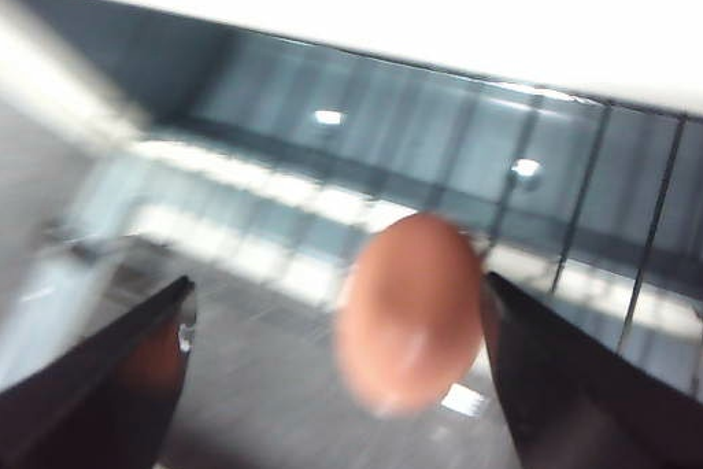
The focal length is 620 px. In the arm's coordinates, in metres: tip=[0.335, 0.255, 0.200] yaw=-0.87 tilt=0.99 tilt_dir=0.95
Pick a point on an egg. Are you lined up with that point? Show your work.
Egg: at (406, 339)
Where the gripper would land if it went straight down: (425, 375)
Offset right in the picture: about -0.004 m
Offset up in the picture: about 0.010 m
Picture right, in the arm's axes = (cos(yaw), sin(yaw)) = (cos(-0.87), sin(-0.87)) = (0.645, -0.764)
Picture up, in the arm's axes = (-sin(yaw), cos(yaw)) = (0.764, 0.645)
Move = offset right * picture right + offset up * picture up = -0.004 * (0.645, -0.764) + 0.010 * (0.764, 0.645) = (0.005, 0.010) m
Target = tip + move = (0.335, 0.255) + (0.005, 0.010) = (0.340, 0.265) m
Length of the move = sqrt(0.005^2 + 0.010^2) = 0.011 m
Lined up (within 0.02 m)? 0.011 < 0.02, so yes
